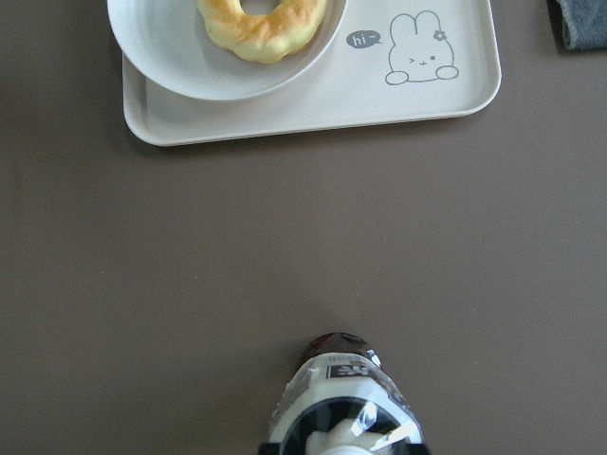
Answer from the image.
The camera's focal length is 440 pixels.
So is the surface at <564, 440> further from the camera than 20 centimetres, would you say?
Yes
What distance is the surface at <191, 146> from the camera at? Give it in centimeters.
About 36.9 centimetres
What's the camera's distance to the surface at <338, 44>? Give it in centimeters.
About 37.2 centimetres
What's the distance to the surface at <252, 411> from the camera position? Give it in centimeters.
About 33.7 centimetres
